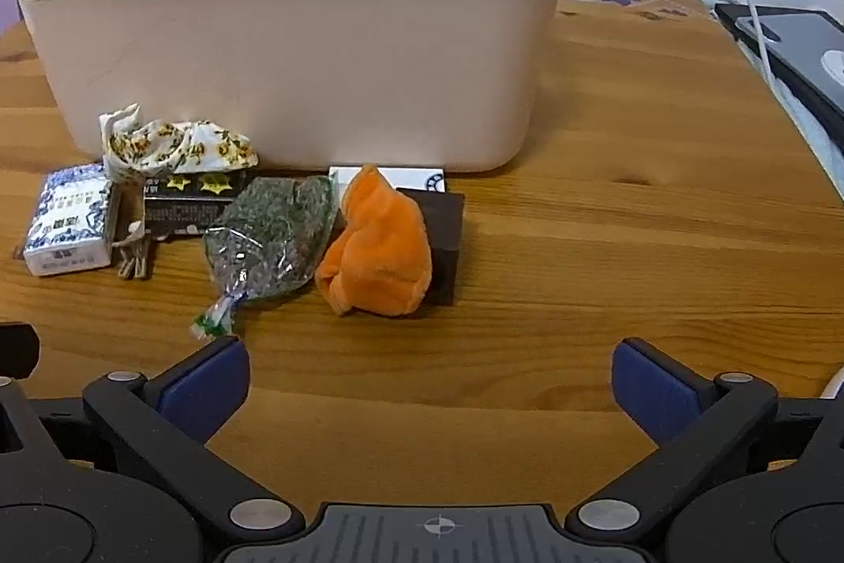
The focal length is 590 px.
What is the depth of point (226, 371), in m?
0.113
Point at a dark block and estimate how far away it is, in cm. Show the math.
Position in the image: (446, 241)
Endpoints: (431, 191), (431, 306)
Apparent span = 306 − 191 = 115 px
Real span ≈ 5.1 cm
Depth = focal length × real span ÷ apparent span = 590 × 5.1 ÷ 115 = 26.2 cm
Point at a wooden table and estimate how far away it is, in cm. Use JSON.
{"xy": [640, 142], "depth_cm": 35.9}
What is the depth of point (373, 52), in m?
0.255
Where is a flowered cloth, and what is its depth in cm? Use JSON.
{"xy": [174, 144], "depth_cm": 25.7}
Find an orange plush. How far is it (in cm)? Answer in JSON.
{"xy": [376, 256], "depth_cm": 23.0}
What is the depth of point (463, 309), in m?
0.257
